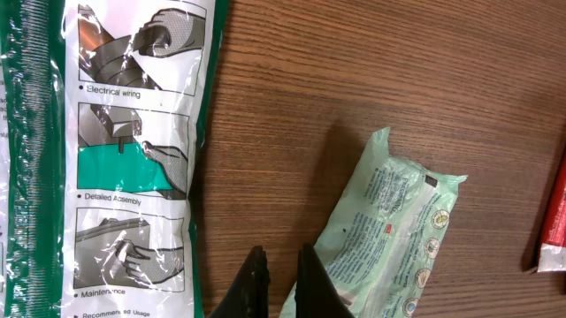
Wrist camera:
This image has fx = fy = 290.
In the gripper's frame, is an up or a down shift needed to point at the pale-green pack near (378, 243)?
down
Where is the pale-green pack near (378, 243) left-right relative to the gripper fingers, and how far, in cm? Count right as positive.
5.2
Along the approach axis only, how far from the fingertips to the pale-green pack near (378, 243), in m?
0.049
